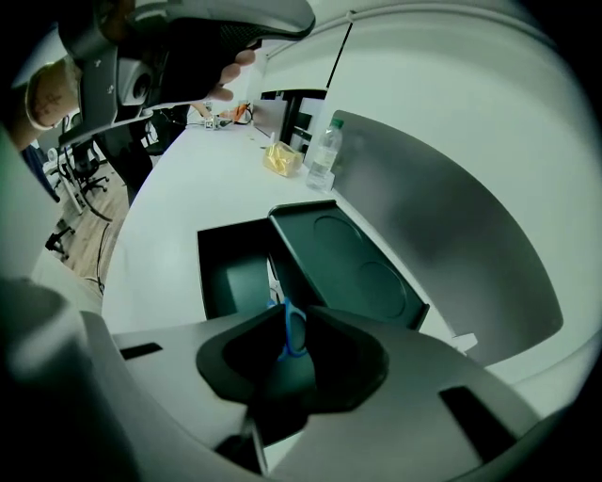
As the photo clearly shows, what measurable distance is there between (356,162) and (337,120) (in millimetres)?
132

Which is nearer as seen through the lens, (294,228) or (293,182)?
(294,228)

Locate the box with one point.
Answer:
(230,275)

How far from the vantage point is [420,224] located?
0.851 ft

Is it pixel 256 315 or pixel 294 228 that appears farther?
pixel 294 228

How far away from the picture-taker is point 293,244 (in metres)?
0.184

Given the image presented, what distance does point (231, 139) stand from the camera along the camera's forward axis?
0.668 metres

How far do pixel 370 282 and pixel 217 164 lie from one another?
56.2 centimetres

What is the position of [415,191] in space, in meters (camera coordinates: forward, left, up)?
(0.254, -0.253, 0.103)

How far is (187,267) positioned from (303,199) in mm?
328

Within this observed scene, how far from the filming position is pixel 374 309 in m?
0.149

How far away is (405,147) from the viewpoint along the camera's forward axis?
0.794ft

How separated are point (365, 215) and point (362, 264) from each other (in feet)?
0.812

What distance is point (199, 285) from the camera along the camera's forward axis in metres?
0.175

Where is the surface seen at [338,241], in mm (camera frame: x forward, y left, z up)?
(212, -58, -5)

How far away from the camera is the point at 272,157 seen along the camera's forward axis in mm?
466

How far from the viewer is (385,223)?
342 millimetres

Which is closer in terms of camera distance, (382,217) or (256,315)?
(256,315)
